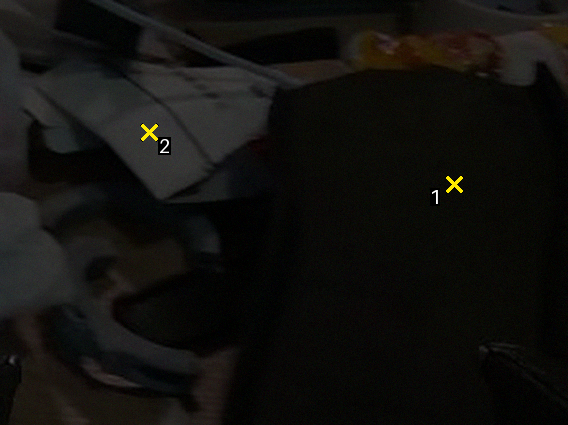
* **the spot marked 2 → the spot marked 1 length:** 12 cm
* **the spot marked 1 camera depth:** 25 cm
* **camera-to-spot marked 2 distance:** 31 cm
